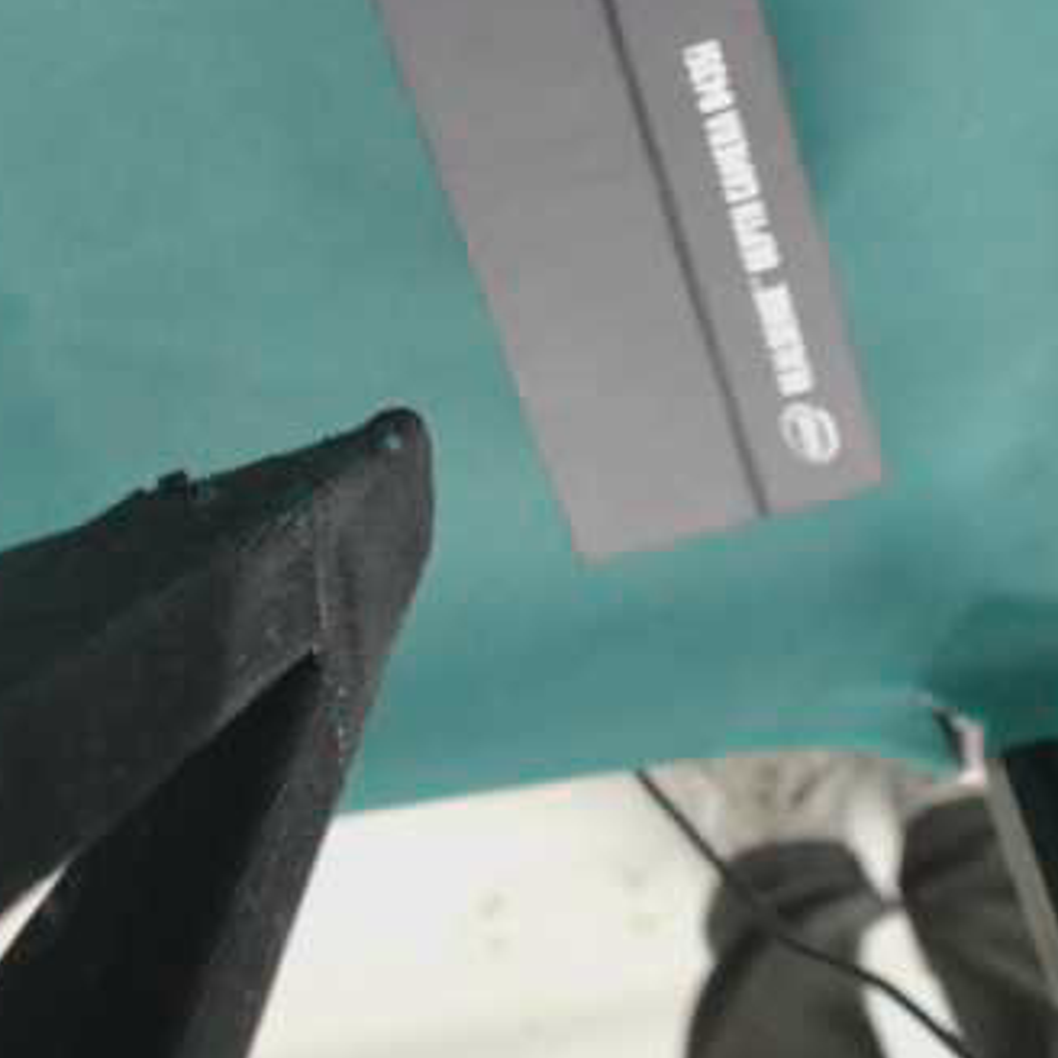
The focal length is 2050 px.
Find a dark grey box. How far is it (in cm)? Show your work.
Pixel: (578, 62)
Endpoints: (414, 104), (764, 13)
Apparent size = sqrt((764 - 414)^2 + (104 - 13)^2) = 362 px
Real size: about 5.1 cm
Distance = focal length * real size / apparent size = 2050 * 5.1 / 362 = 28.9 cm
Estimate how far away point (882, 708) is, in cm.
48.3
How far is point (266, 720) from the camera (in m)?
0.140
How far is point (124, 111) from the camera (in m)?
0.385
